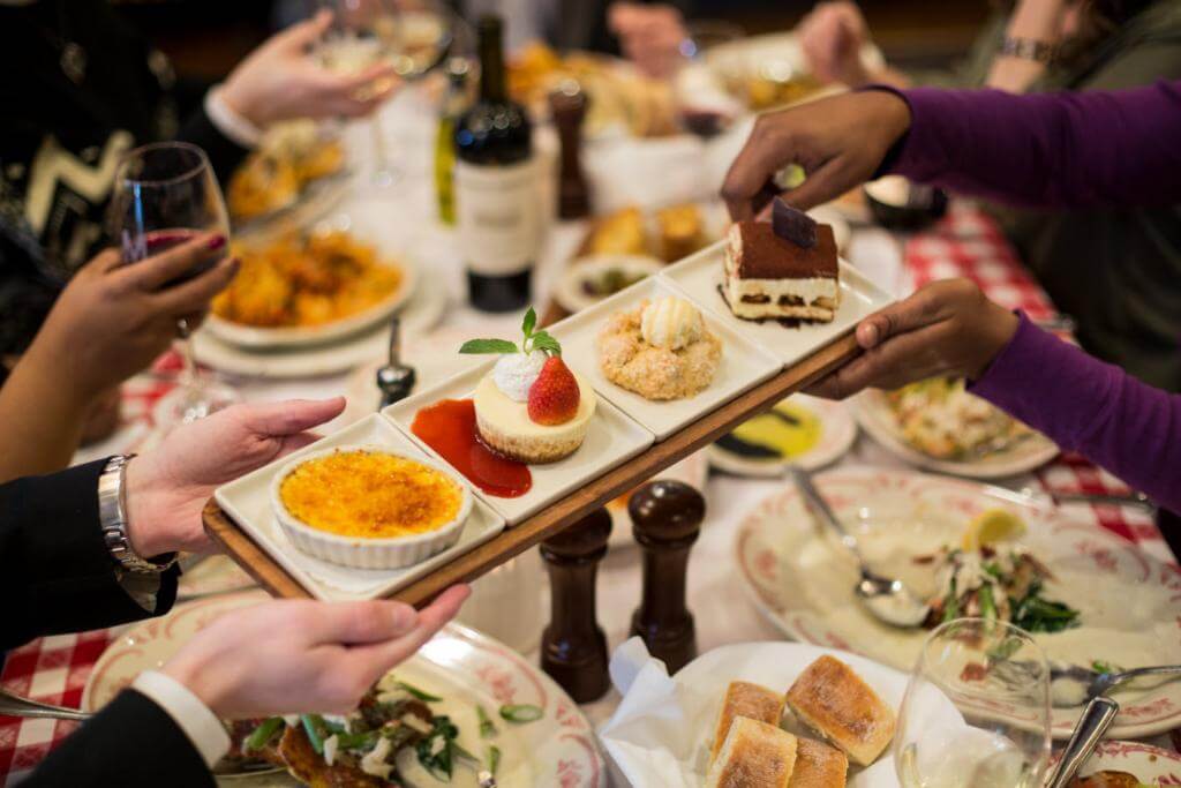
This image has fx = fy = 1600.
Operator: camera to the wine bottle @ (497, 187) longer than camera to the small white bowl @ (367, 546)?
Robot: yes
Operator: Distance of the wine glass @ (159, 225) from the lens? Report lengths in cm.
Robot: 130.5 cm
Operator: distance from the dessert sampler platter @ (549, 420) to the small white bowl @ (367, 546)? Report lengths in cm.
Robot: 15.4 cm
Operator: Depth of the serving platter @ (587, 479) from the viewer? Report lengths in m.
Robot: 1.038 m
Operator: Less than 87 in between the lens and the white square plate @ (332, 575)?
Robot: yes
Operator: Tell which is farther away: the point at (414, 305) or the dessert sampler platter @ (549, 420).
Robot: the point at (414, 305)
